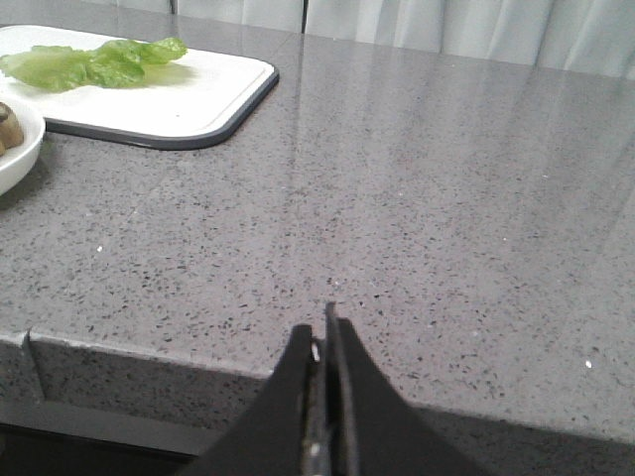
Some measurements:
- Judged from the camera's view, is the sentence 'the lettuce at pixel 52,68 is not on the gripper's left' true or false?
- False.
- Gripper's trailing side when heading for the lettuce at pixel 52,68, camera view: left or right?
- Right.
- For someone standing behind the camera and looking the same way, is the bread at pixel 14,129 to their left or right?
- Left.
